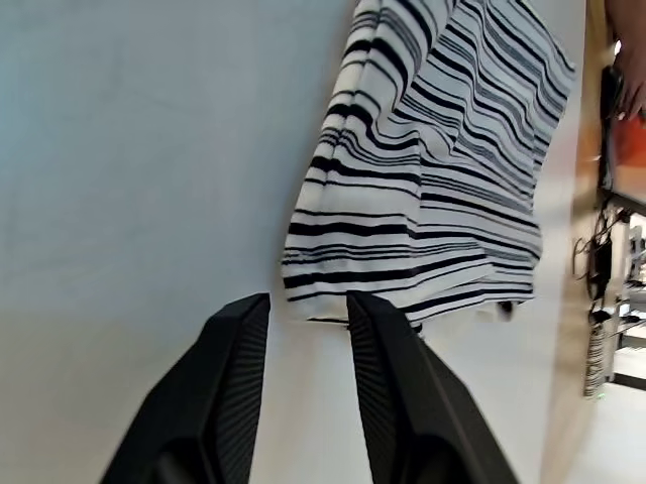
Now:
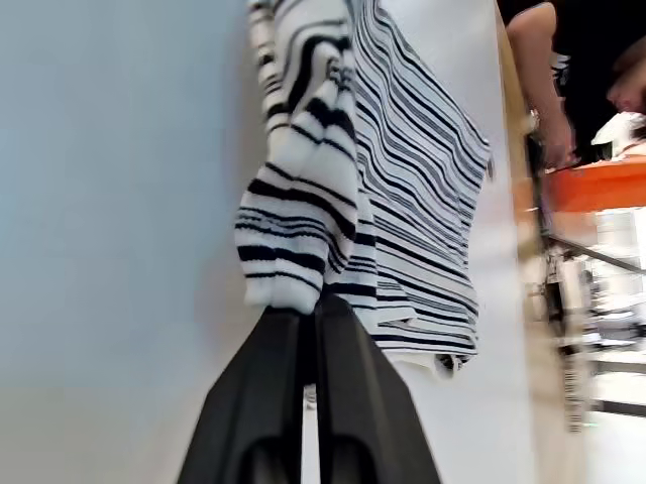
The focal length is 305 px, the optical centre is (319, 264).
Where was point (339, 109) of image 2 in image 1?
moved
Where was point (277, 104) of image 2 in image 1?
moved
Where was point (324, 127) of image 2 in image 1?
moved
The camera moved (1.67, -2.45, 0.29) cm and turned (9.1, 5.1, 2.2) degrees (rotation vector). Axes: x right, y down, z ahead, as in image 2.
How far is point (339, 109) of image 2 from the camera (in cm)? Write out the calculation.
Match in image 1: it moved, so can't triangulate
Estimated depth ≈ 8.6 cm
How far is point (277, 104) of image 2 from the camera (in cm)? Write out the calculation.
Match in image 1: it moved, so can't triangulate
Estimated depth ≈ 9.3 cm
